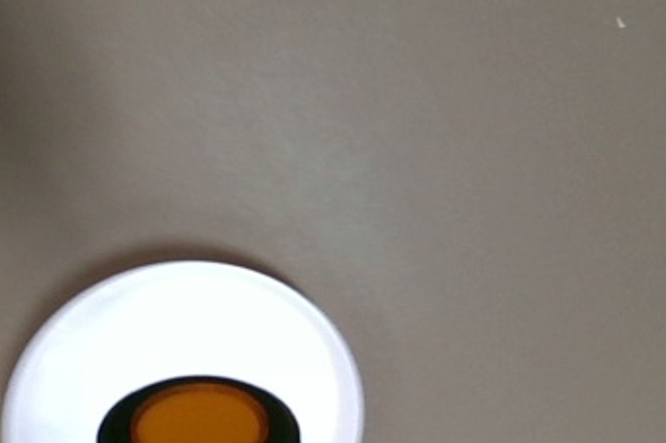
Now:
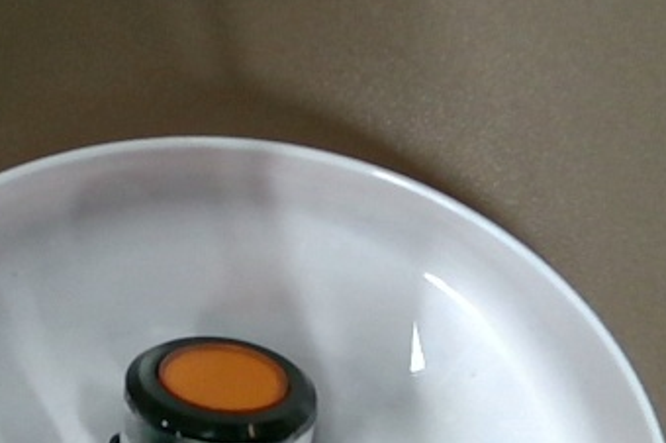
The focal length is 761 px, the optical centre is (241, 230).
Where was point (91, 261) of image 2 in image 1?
[121, 316]
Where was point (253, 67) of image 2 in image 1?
[166, 234]
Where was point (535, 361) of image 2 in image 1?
[291, 315]
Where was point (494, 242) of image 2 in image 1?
[261, 278]
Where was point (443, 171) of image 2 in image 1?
[242, 255]
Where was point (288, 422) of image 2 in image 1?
moved
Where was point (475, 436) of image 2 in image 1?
[279, 349]
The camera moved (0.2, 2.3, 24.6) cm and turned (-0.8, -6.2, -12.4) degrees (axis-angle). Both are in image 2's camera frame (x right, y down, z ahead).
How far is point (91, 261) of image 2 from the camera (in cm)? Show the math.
In image 1: (121, 316)
Lens distortion: small
Corrected for the turn = (121, 316) rotated by (0.8, 6.2, 12.4) degrees = (190, 286)
Shift in x = 190 - 91 = 99 px
Pixels from centre = 190 - 241 = -51 px
Depth = (focal length * move right - pixels from centre * move ahead) / shift = (761 * 0.2 - (-51) * 24.6) / 99 = (152.2 - (-1254.6)) / 99 = 1406.8 / 99 = 14.2 cm
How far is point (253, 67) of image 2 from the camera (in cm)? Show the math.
In image 1: (166, 234)
Lens distortion: small
Corrected for the turn = (166, 234) rotated by (0.8, 6.2, 12.4) degrees = (250, 216)
Shift in y = 216 - 67 = 149 px
Pixels from centre = 216 - 230 = -14 px
Depth = (focal length * move down - pixels from centre * move ahead) / shift = (761 * 2.3 - (-14) * 24.6) / 149 = (1750.3 - (-344.4)) / 149 = 2094.7 / 149 = 14.1 cm
